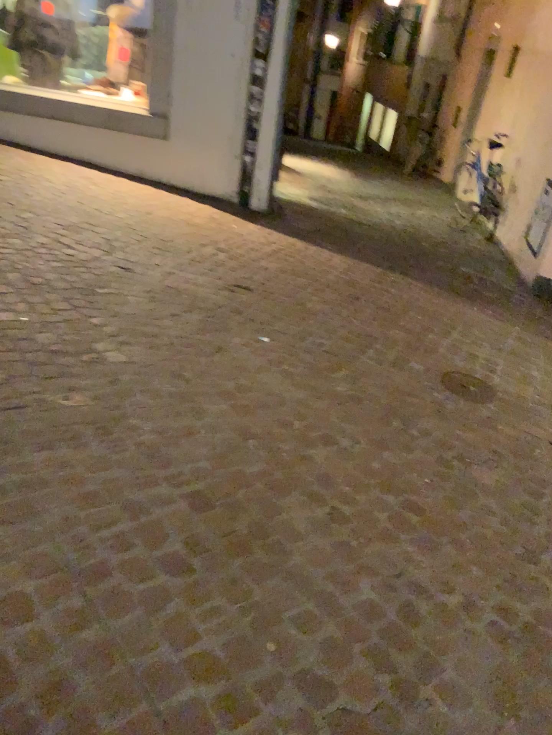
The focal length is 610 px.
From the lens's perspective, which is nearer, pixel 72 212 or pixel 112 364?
pixel 112 364

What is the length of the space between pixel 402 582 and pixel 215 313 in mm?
1938

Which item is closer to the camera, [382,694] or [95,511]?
[382,694]

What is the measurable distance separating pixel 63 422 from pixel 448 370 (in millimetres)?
2131

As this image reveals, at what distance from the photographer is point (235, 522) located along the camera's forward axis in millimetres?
1925

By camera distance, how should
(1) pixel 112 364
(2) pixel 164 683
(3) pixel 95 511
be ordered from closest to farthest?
(2) pixel 164 683
(3) pixel 95 511
(1) pixel 112 364

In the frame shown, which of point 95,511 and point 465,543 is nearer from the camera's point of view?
point 95,511

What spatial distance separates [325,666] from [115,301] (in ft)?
7.29

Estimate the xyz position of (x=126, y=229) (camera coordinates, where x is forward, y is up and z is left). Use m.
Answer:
(4.27, 0.91, 1.04)

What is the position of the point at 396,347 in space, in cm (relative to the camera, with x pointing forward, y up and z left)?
(354, 7, -70)

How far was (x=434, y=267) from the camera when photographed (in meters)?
4.93

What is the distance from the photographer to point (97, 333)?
2.85m

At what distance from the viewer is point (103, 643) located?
56.1 inches

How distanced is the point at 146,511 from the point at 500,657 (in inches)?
43.1

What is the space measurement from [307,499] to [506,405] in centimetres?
156

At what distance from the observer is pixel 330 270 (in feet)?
14.5

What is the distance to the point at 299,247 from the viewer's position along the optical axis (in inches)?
185

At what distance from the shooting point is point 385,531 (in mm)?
2074

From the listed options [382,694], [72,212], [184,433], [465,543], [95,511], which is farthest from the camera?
[72,212]

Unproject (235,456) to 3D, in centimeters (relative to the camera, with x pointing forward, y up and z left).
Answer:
(224, -36, 14)

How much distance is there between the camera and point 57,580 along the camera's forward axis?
1551mm

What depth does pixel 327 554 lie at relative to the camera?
6.24 feet

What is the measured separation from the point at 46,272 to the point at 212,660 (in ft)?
8.14
